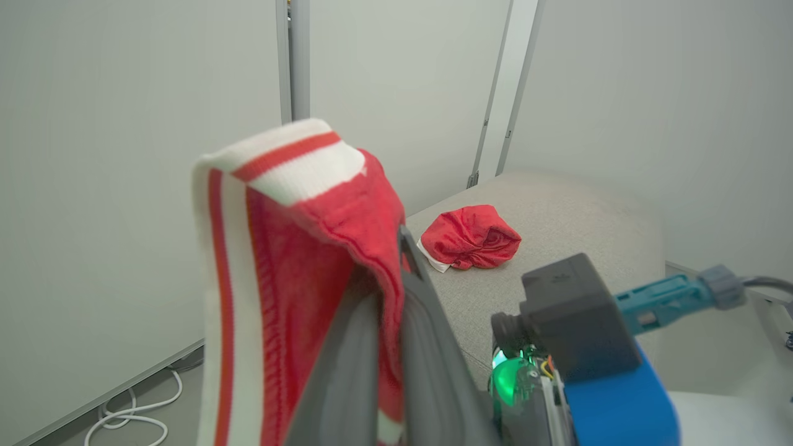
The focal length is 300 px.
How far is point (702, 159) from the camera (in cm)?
107.2
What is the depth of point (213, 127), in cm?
56.2
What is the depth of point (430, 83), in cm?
101.3
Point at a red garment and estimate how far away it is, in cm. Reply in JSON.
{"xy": [469, 239], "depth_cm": 52.0}
